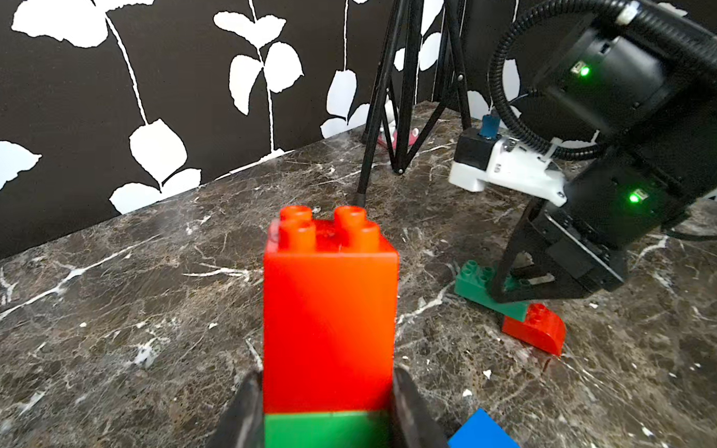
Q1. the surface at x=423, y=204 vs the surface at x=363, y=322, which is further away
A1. the surface at x=423, y=204

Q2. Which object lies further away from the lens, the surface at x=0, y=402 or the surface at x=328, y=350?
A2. the surface at x=0, y=402

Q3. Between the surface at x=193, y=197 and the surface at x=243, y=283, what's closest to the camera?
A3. the surface at x=243, y=283

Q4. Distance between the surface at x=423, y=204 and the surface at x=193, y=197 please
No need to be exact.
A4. approximately 349 mm

